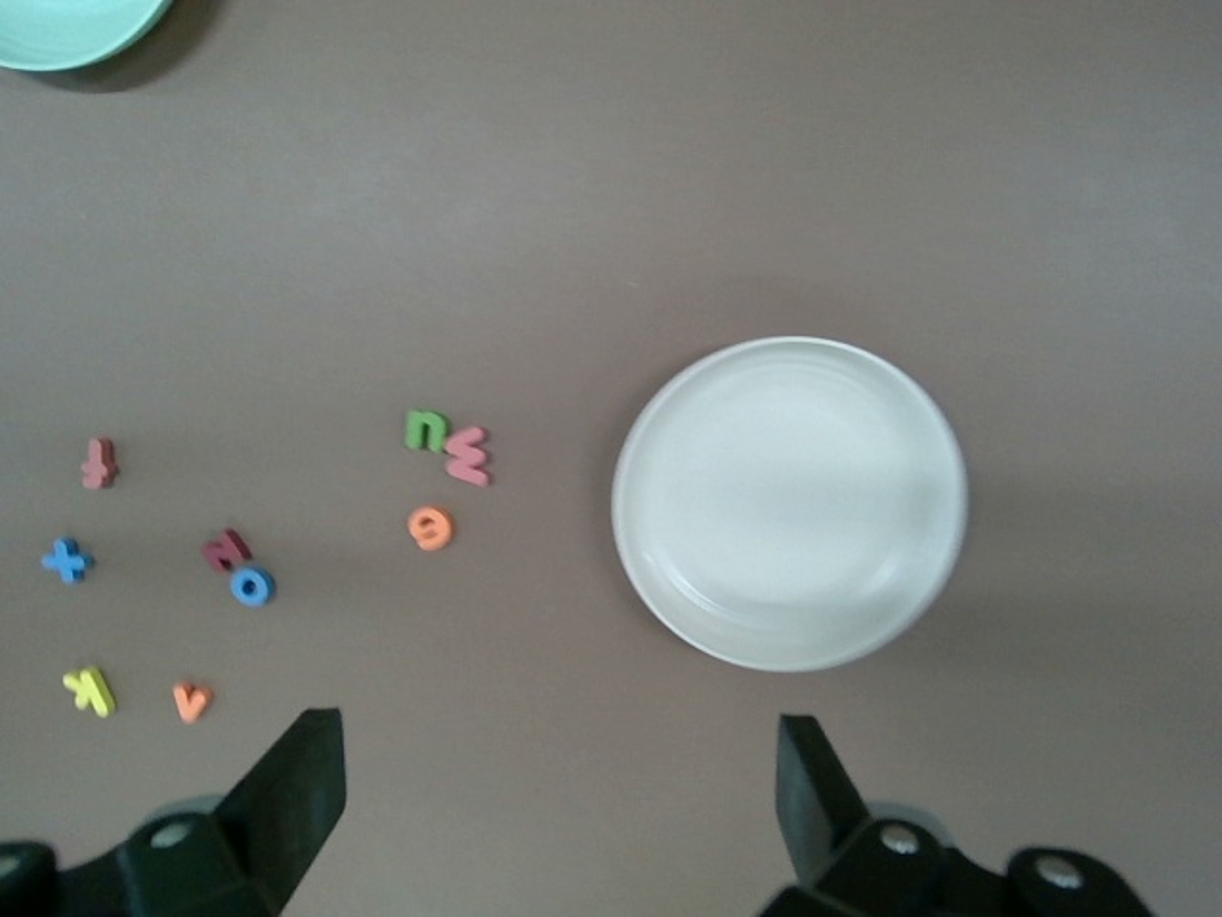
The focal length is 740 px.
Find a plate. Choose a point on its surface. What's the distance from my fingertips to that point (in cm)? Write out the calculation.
Where the fingertips would meet: at (567, 730), depth ~ 16.4 cm
Plate: at (791, 491), depth ~ 44.3 cm
Ahead = object depth - fingertip depth = 44.3 - 16.4 = 27.9 cm
Right of the fingertips ~ 11.6 cm
Down from the fingertips ~ -4.2 cm
Straight-line distance = sqrt(ahead**2 + right**2 + down**2) = sqrt(27.9**2 + 11.6**2 + (-4.2)**2) = 30.5 cm
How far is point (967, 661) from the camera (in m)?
0.460
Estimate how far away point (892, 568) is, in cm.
44.2
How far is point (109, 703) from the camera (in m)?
0.517
